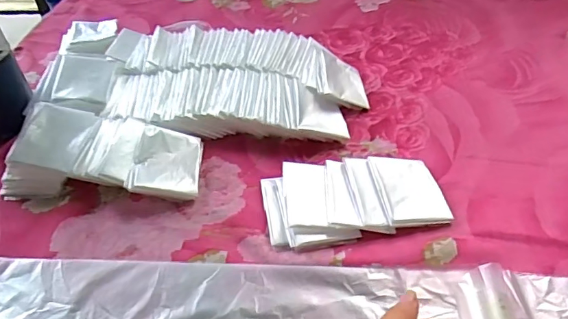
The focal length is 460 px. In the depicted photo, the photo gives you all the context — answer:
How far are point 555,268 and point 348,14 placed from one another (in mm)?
480

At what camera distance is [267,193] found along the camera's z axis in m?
0.46

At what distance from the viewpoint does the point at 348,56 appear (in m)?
0.65

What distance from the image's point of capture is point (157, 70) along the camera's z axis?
56.4 centimetres

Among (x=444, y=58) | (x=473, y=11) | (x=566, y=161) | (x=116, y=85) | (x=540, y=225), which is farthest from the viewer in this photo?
(x=473, y=11)

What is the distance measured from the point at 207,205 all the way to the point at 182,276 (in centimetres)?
8.1

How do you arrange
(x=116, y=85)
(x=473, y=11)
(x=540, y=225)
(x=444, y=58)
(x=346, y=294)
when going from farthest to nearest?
(x=473, y=11)
(x=444, y=58)
(x=116, y=85)
(x=540, y=225)
(x=346, y=294)

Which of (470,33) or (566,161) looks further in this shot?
(470,33)

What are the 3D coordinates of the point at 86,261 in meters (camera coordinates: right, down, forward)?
(-0.178, 0.093, 0.417)

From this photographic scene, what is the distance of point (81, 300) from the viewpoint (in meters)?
0.39

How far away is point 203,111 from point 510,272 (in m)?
0.34

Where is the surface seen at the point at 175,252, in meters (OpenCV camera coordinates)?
(-0.100, 0.086, 0.423)

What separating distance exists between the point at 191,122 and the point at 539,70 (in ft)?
1.49

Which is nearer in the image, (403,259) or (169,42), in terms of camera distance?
(403,259)

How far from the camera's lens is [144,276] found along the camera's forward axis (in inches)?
15.96

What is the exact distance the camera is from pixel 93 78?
559 millimetres

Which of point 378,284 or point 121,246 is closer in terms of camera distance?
point 378,284

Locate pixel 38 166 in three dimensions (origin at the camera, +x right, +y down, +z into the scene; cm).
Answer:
(-24.7, 0.7, 46.5)

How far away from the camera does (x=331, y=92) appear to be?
547 mm

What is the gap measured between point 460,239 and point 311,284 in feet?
0.47

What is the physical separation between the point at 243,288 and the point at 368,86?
12.66 inches

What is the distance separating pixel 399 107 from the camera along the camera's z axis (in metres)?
0.56

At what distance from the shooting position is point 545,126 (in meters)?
0.53
